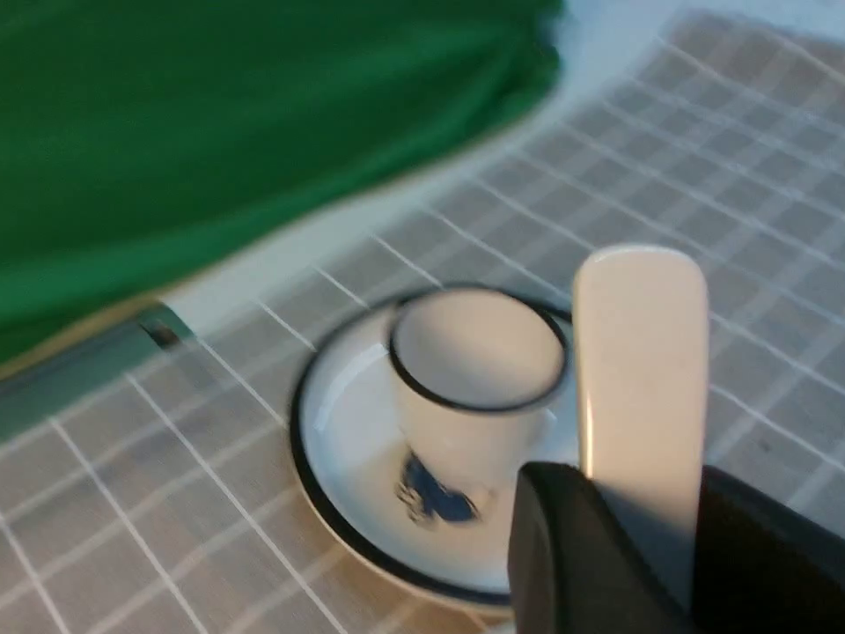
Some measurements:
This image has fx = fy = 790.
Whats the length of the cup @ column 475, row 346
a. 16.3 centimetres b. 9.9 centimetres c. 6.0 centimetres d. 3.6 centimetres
b
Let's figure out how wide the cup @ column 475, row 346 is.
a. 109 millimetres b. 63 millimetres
b
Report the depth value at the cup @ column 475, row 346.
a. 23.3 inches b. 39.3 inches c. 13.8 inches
c
